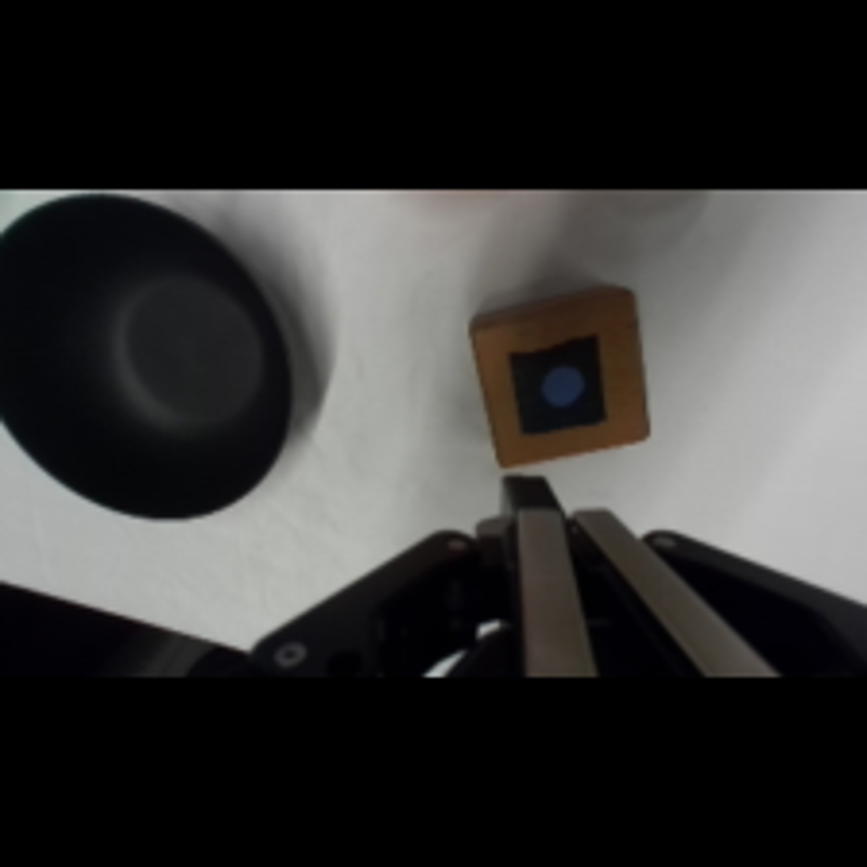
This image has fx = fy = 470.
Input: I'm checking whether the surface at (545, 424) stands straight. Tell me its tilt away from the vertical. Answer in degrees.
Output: 85
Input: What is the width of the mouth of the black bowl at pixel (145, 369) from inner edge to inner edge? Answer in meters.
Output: 0.162
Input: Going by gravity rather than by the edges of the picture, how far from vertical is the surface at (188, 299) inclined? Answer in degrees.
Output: 89
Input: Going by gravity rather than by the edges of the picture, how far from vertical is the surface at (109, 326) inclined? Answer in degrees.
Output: 59
